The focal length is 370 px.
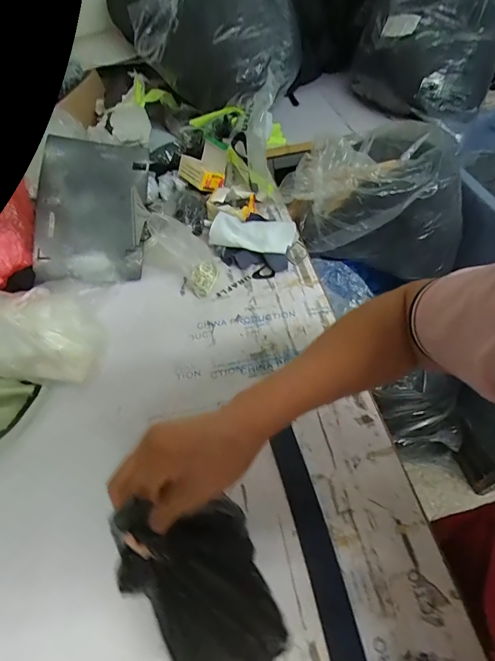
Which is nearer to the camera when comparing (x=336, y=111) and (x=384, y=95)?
(x=384, y=95)

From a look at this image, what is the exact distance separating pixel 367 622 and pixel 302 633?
2.85 inches

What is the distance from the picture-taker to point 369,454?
50.6cm

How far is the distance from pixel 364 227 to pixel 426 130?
30.0 centimetres

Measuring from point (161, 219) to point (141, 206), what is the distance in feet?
0.680

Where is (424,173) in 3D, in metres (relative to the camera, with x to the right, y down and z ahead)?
(0.340, -0.300, 0.715)

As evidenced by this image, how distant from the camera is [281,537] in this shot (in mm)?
460

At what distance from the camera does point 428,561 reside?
1.401 ft

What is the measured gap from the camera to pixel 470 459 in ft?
3.499

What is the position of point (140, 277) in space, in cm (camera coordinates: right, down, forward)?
(-21.8, -10.9, 76.3)

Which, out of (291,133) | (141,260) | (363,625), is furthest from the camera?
(291,133)

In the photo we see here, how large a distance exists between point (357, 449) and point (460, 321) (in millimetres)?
283

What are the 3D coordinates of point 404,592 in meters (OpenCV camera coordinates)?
(0.177, 0.295, 0.415)

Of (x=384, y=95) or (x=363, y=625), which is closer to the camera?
(x=363, y=625)

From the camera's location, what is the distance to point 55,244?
0.760m

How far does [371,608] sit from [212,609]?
23.8 cm

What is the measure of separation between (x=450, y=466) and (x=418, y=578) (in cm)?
88.9

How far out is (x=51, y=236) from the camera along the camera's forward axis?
2.494 ft

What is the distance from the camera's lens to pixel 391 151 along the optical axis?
31.67 inches

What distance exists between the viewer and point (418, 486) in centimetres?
114.7

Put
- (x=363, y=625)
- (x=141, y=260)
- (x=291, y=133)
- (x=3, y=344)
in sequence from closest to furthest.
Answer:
(x=363, y=625), (x=3, y=344), (x=141, y=260), (x=291, y=133)

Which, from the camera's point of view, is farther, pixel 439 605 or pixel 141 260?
pixel 141 260

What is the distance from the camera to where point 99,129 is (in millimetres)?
941
